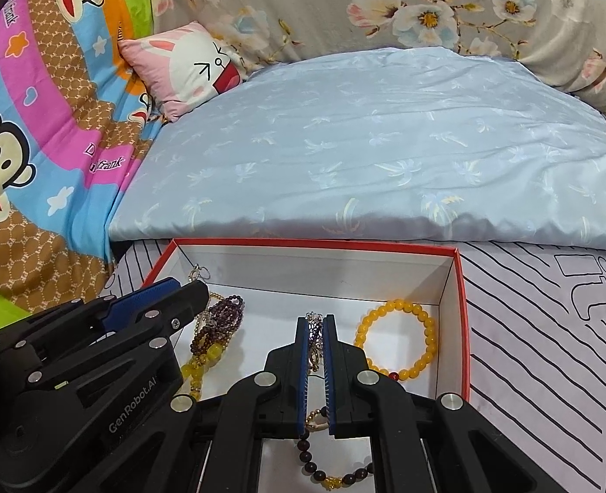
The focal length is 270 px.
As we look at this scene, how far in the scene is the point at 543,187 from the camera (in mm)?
205

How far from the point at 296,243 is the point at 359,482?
16.6 cm

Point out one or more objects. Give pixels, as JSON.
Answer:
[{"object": "bracelet", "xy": [396, 344]}]

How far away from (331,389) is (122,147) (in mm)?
601

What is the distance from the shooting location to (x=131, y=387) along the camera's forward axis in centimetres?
5.9

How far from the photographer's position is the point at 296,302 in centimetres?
22.3

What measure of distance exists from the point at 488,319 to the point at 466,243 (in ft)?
0.261

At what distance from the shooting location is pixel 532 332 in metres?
0.145

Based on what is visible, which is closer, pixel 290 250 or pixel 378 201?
pixel 290 250

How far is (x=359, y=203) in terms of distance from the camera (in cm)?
23.8

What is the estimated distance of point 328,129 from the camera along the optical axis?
1.196ft

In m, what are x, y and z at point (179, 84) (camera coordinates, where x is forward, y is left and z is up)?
(0.631, 0.367, 0.478)

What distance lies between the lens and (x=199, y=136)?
487 mm

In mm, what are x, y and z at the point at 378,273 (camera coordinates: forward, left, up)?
(181, -52, -18)

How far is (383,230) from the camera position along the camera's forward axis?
0.753 feet

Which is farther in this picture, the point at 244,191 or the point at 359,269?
the point at 244,191

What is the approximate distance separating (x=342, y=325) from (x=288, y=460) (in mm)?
108
